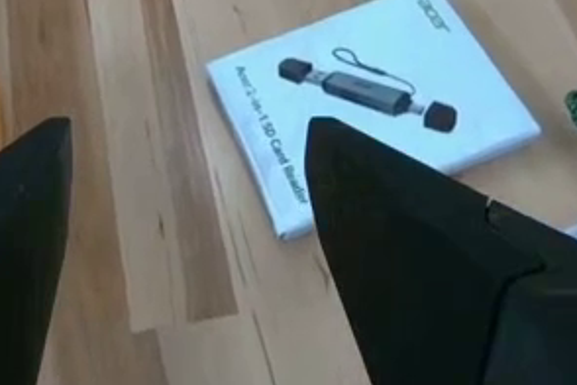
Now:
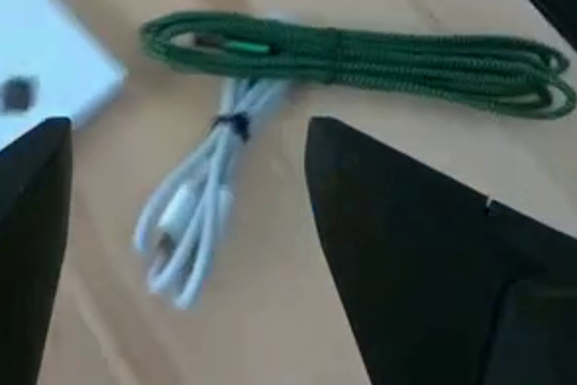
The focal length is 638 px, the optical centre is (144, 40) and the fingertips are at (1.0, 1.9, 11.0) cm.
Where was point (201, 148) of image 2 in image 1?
out of view
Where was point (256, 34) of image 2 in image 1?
out of view
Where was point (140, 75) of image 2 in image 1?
[549, 132]
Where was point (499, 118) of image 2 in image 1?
out of view
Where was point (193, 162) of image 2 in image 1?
out of view
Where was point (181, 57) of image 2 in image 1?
out of view
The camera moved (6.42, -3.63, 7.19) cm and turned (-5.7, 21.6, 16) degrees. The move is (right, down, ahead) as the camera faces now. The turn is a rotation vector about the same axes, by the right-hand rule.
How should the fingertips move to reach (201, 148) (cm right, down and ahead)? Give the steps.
Same point in image 1: out of view, so can't triangulate
Estimated depth ≈ 22.6 cm
Right of the camera = (x − centre x) × depth ÷ focal length = (201 − 144) × 22.6 ÷ 638 = 2.0 cm
Down from the camera = (y − centre y) × depth ÷ focal length = (148 − 40) × 22.6 ÷ 638 = 3.8 cm
Offset = (right, down, depth) − fingertips = (2.0, 3.8, 22.6) − (1.0, 1.9, 11.0) = (1.0, 1.9, 11.6) cm
Between the fingers? no
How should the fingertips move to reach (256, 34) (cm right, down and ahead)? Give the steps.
Same point in image 1: out of view, so can't triangulate
Estimated depth ≈ 23.4 cm
Right of the camera = (x − centre x) × depth ÷ focal length = (256 − 144) × 23.4 ÷ 638 = 4.1 cm
Down from the camera = (y − centre y) × depth ÷ focal length = (34 − 40) × 23.4 ÷ 638 = -0.2 cm
Offset = (right, down, depth) − fingertips = (4.1, -0.2, 23.4) − (1.0, 1.9, 11.0) = (3.1, -2.1, 12.4) cm
Between the fingers? no
